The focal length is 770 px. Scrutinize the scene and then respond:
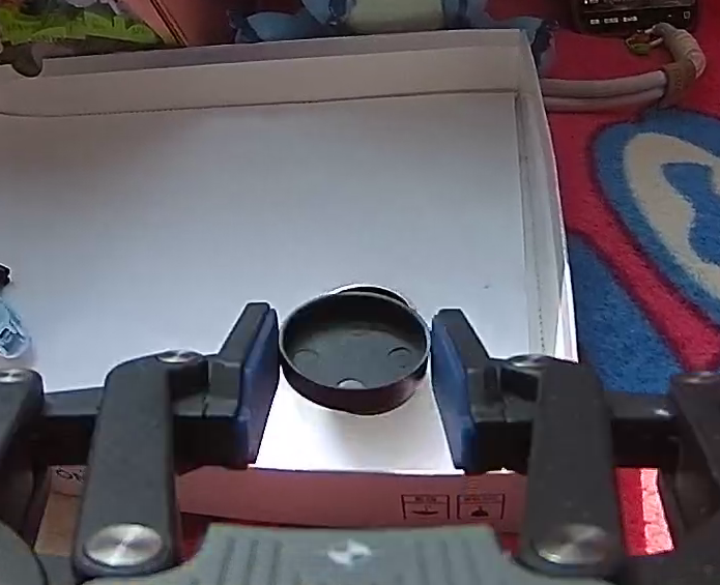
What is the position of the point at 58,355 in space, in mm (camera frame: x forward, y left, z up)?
(265, 108, -26)

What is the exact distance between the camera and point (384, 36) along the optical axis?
0.34 meters

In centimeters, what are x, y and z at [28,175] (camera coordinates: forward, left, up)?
(34.9, 16.1, 5.2)

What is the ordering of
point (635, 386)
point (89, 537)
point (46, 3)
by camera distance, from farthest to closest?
1. point (46, 3)
2. point (635, 386)
3. point (89, 537)

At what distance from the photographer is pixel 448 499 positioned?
0.19 m

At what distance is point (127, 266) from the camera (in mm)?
296

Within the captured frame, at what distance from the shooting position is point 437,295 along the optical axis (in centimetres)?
26.9

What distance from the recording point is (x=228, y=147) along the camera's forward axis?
347mm

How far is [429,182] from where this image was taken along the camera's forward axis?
312 mm

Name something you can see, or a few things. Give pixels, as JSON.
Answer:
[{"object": "black cylinder", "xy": [354, 356]}]

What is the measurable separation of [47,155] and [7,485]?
0.32m

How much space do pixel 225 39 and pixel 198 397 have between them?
31.8 cm

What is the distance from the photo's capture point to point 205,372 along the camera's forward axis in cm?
10.7

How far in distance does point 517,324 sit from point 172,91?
0.22 meters

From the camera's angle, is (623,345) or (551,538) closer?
(551,538)

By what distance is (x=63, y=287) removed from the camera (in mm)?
292

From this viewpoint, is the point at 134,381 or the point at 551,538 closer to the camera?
the point at 551,538

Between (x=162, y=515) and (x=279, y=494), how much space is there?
0.13m
